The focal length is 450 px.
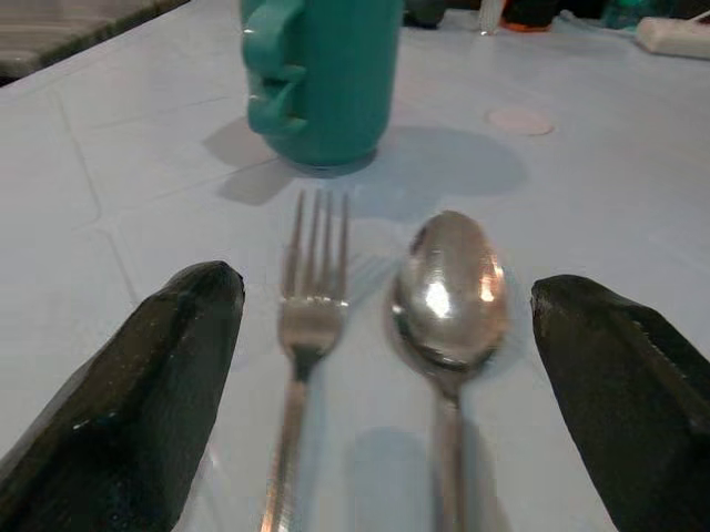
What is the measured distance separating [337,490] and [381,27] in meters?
0.177

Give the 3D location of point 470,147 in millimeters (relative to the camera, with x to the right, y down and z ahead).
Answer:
(69, -68, 277)

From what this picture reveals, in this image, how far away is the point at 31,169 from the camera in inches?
9.25

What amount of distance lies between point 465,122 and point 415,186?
99 millimetres

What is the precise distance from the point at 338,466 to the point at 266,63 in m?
0.146

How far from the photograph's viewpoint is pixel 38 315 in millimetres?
158

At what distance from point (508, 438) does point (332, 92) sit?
0.503 ft

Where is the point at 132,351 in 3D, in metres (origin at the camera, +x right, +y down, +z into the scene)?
(-0.032, 0.013, 0.064)

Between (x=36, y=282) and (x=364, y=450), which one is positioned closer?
(x=364, y=450)

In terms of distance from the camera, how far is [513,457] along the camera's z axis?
127 mm

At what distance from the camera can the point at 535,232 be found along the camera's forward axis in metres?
0.213

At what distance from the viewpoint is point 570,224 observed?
0.720ft

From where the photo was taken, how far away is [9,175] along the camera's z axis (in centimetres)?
22.8

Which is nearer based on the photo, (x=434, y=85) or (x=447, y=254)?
(x=447, y=254)

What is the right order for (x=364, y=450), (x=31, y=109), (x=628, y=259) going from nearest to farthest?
(x=364, y=450), (x=628, y=259), (x=31, y=109)

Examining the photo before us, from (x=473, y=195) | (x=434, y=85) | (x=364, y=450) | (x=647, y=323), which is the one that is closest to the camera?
(x=647, y=323)

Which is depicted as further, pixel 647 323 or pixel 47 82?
pixel 47 82

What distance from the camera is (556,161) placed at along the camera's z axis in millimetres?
270

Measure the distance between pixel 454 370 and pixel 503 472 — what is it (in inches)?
1.24

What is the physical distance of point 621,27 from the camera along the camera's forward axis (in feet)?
1.716

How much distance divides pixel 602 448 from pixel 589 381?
0.011m

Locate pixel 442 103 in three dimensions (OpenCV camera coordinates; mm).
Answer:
(62, -115, 332)

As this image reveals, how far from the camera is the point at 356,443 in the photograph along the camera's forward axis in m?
0.127
